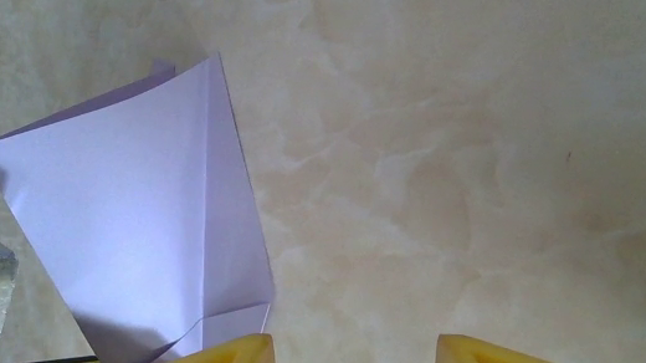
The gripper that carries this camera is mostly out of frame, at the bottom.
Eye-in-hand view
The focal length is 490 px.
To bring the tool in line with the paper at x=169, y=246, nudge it left.
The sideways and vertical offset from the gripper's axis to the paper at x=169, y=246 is 2.9 inches left and 1.5 inches down.
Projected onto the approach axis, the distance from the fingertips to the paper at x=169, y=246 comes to 3.8 inches.
